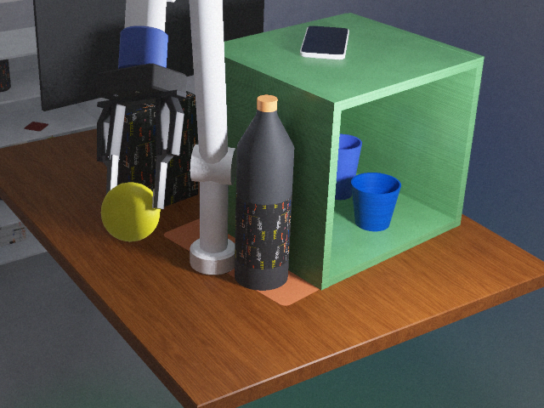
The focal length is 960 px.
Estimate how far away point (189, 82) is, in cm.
293.3
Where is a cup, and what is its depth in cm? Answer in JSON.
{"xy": [371, 205], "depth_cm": 166.6}
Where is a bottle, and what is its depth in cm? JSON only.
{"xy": [263, 200], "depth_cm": 147.0}
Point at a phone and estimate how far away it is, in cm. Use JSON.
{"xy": [325, 42], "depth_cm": 162.7}
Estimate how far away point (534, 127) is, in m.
4.417
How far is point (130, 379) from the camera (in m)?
2.681
